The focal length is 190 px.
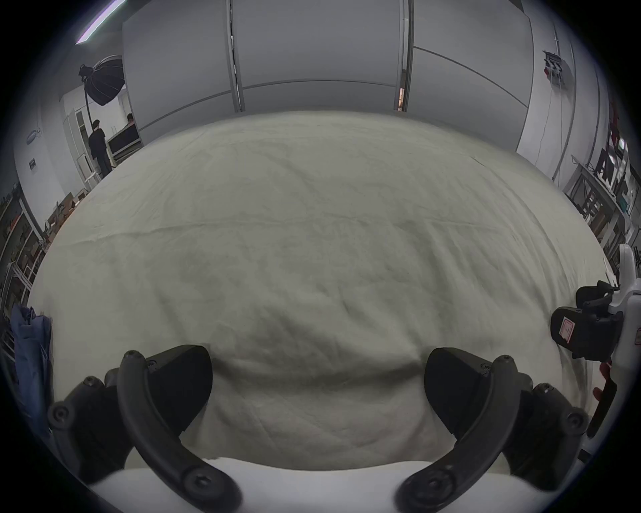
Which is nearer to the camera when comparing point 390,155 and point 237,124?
point 390,155

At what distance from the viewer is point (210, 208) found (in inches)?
5.19

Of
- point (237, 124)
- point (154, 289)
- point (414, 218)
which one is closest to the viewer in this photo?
point (154, 289)

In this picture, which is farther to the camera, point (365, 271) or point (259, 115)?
point (259, 115)

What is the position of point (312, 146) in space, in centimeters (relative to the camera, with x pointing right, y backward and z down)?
(-1.0, -20.9, -13.7)

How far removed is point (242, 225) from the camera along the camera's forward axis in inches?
4.62

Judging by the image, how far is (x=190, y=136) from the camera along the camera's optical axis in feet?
1.159

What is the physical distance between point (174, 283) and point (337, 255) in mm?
98

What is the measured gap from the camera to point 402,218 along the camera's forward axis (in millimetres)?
124

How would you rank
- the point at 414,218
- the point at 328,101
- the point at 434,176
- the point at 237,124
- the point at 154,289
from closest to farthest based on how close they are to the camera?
1. the point at 154,289
2. the point at 414,218
3. the point at 434,176
4. the point at 237,124
5. the point at 328,101

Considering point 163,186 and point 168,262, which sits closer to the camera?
point 168,262

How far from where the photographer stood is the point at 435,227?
0.118m

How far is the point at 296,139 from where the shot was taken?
23.0cm

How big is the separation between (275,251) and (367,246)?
0.053m

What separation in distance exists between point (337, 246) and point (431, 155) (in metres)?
0.225

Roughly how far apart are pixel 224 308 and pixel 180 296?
0.030 metres

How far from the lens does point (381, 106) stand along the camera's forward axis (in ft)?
2.913

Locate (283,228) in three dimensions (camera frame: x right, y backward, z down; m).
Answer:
(-0.023, -0.115, -0.018)

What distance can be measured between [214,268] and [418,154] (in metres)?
0.263

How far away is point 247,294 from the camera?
88 millimetres

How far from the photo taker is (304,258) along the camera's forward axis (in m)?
0.105

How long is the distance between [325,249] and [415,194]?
96 millimetres

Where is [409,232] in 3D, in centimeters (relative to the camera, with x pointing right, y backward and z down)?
(5.9, -11.6, -1.6)
